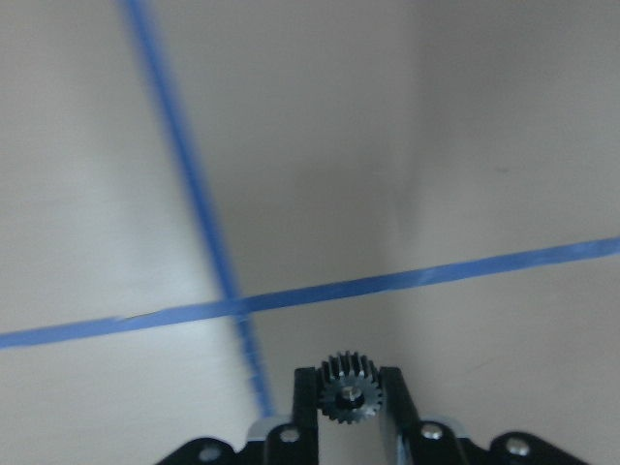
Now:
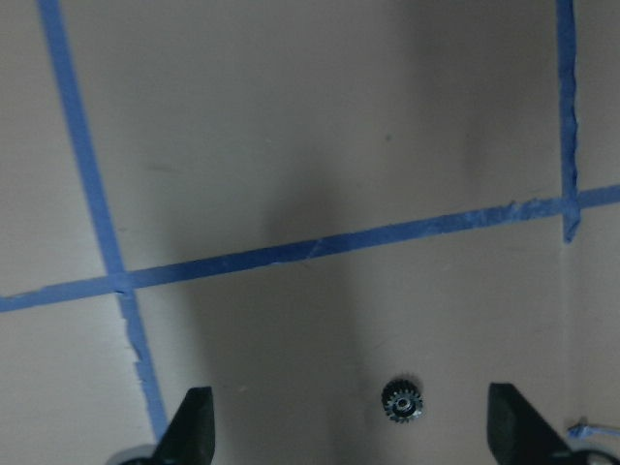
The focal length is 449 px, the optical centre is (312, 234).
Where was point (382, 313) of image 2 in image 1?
[418, 351]
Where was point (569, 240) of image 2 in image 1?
out of view
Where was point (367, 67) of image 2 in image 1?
[401, 86]
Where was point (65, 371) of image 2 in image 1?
[82, 422]
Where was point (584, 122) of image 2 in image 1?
out of view
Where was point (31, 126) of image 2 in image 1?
[17, 171]
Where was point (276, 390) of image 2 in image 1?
hidden
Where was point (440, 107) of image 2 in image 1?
[485, 128]
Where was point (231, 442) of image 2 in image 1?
out of view
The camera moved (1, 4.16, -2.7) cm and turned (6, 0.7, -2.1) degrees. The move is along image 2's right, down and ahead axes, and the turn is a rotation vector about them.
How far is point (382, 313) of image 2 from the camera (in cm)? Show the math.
Same point in image 1: (418, 351)
Lens distortion: small
Without the rotation = (418, 351) rotated by (-6, -0.7, 2.1) degrees = (410, 406)
Shift in y = 406 - 313 = 93 px
Pixels from centre = 406 - 234 = 172 px
Depth = (focal length · move down - pixels from centre · move ahead) / shift = (449 · 4.16 - 172 · (-2.7)) / 93 = (1867.84 - (-464.4)) / 93 = 2332.24 / 93 = 25.1 cm
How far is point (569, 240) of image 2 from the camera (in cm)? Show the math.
Same point in image 1: out of view, so can't triangulate
Depth by eye ≈ 24.6 cm
